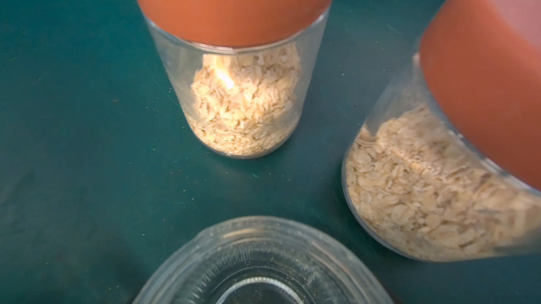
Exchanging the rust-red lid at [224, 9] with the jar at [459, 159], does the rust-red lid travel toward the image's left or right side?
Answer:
right
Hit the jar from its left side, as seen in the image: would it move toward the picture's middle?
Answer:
no
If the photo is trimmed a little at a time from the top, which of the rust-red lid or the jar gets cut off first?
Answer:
the rust-red lid
